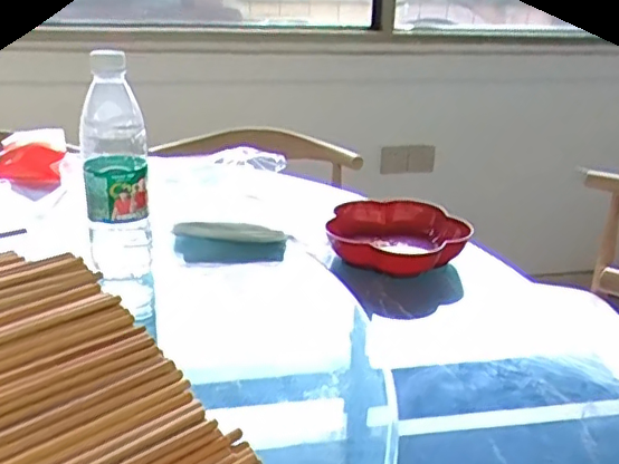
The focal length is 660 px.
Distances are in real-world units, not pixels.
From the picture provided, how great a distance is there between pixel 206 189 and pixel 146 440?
572mm

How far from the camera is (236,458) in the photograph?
0.41 m

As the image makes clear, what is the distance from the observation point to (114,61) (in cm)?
65.0

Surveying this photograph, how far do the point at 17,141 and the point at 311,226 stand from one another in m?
0.51

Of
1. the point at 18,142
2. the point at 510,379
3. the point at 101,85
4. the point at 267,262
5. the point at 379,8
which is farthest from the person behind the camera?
the point at 379,8

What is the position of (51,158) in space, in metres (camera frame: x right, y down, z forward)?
(-0.394, -0.112, 1.014)

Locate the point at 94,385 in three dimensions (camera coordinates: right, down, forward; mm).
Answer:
(-139, 99, 427)

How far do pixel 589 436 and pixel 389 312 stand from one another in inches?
10.21

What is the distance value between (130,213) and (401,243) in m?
0.37

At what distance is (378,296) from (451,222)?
155 millimetres

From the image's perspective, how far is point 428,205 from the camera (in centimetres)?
86.4

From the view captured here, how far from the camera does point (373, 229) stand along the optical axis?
2.947 ft

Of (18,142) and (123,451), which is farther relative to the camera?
(18,142)

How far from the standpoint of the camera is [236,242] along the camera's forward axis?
2.582 feet

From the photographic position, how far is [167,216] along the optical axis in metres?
0.94

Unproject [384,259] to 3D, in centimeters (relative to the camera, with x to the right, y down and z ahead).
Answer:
(8.6, 3.1, 75.1)

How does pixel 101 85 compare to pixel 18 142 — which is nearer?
pixel 101 85

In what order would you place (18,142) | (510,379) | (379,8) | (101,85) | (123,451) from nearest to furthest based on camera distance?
(123,451)
(510,379)
(101,85)
(18,142)
(379,8)

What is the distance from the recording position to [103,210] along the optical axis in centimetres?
66.6

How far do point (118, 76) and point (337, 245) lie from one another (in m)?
0.32

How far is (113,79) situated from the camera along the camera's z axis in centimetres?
65.4

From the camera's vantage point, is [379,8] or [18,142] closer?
[18,142]

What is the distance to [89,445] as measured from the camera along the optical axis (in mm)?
400
